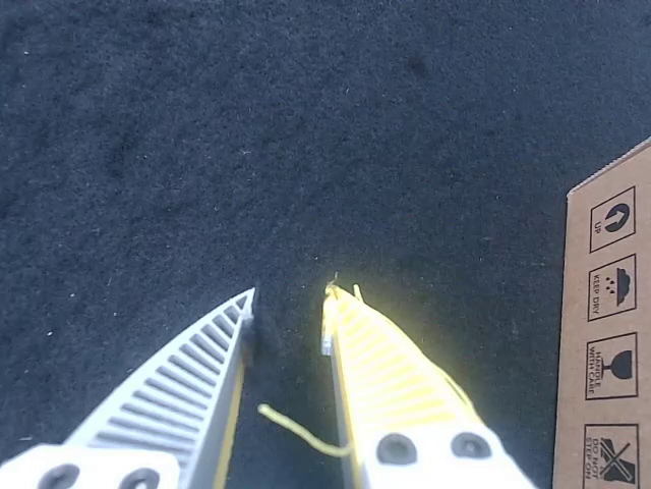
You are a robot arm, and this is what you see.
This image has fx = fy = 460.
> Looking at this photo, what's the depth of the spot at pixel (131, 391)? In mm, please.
87mm.
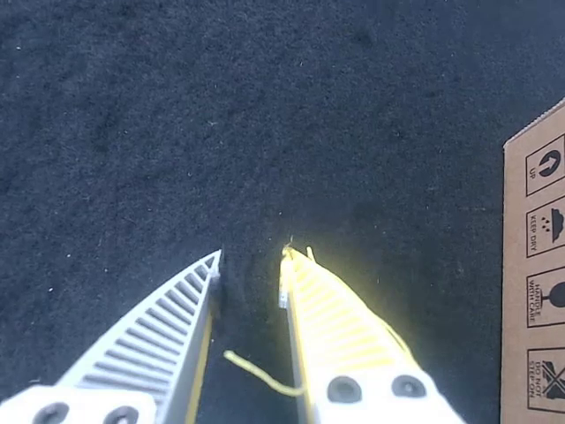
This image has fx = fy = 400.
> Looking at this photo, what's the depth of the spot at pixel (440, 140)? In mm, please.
220mm.
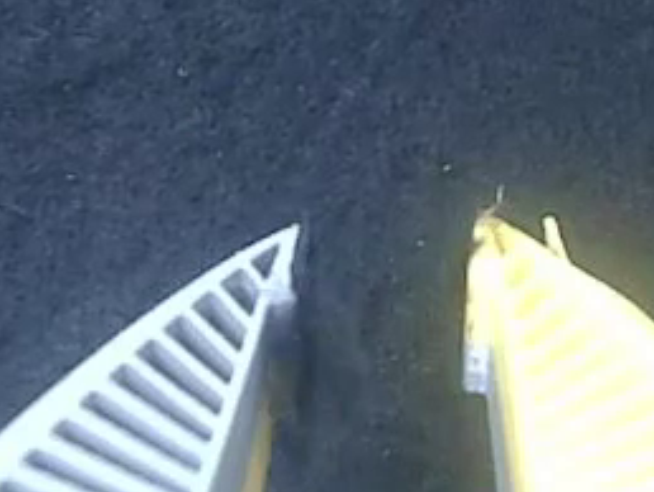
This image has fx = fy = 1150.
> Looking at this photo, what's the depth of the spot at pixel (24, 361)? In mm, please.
174mm.
